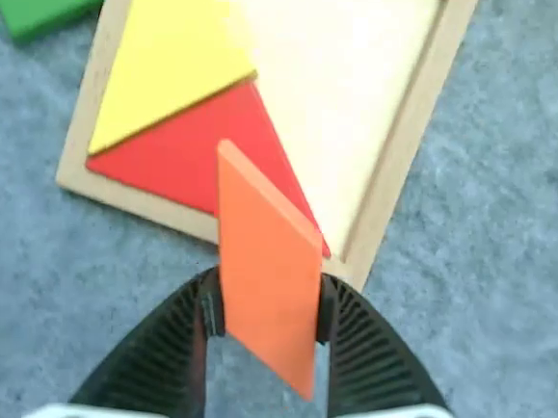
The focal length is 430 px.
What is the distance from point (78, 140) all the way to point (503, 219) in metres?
0.159

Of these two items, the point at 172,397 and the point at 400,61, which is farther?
the point at 400,61

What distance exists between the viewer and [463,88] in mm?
157

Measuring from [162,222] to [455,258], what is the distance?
0.111m

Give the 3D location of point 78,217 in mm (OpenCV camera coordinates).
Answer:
(-77, 3, 170)

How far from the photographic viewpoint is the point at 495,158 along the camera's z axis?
0.160m

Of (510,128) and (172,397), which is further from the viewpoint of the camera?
(510,128)

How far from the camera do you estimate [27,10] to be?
0.493 feet

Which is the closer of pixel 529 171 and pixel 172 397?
pixel 172 397

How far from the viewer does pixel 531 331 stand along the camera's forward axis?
16.6 centimetres

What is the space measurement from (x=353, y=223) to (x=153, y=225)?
3.01 inches

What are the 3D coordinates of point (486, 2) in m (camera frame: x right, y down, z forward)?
(0.073, -0.073, 0.152)

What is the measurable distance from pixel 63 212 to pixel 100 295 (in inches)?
1.39

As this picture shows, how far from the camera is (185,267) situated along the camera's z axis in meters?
0.170

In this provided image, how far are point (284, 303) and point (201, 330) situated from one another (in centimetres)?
2.3

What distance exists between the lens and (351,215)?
16.2 centimetres

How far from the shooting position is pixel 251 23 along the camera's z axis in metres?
0.155

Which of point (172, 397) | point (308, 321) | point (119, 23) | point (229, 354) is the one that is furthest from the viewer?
point (229, 354)

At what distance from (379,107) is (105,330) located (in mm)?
137

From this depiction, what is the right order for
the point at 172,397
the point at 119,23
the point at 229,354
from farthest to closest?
the point at 229,354, the point at 119,23, the point at 172,397

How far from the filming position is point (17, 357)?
179mm

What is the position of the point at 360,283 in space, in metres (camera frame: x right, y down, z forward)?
(0.030, 0.027, 0.159)

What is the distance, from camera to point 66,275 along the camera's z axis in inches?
6.82
